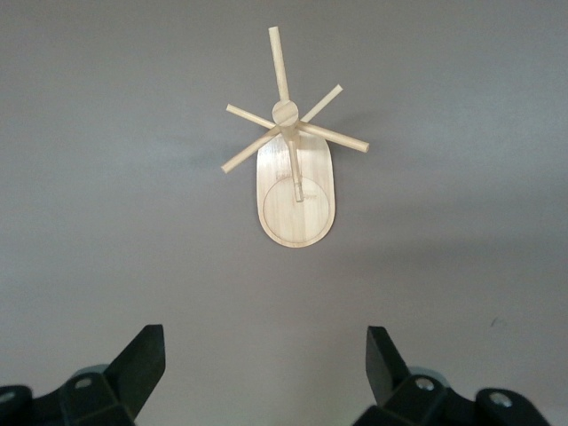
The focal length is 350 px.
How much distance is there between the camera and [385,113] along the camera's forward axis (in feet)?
1.97

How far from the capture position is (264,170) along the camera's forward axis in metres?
0.61

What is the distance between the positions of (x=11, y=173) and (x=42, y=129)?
10.4cm

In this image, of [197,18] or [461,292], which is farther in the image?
[461,292]

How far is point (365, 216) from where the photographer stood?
24.58 inches

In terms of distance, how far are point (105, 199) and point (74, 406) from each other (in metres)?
0.62

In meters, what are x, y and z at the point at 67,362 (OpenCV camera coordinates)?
(-0.440, 0.293, 0.685)

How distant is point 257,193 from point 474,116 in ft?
1.32

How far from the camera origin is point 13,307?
2.212ft

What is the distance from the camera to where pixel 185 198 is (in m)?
0.64

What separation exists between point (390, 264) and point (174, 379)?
18.85 inches

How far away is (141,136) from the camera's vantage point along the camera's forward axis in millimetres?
623

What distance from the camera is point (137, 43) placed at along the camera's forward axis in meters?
0.60

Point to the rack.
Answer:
(295, 200)

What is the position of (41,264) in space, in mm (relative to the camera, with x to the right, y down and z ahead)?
(-476, 92, 661)

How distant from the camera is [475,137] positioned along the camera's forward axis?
59.9 cm

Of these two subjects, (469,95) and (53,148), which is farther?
(53,148)
